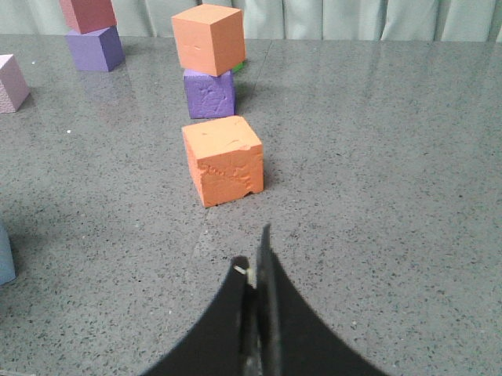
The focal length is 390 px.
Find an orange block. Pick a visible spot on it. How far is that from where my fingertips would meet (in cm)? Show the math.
Where the fingertips would meet: pixel (258, 284), depth: about 11.7 cm
Orange block: pixel (223, 148), depth: about 34.9 cm
Ahead = object depth - fingertip depth = 34.9 - 11.7 = 23.2 cm
Right of the fingertips: about -2.5 cm
Down from the fingertips: about -6.0 cm
Distance = sqrt(ahead^2 + right^2 + down^2) = sqrt(23.2^2 + (-2.5)^2 + (-6.0)^2) = 24.1 cm
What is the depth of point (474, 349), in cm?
25.8
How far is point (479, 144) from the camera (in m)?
0.436
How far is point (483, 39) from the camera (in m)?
0.664
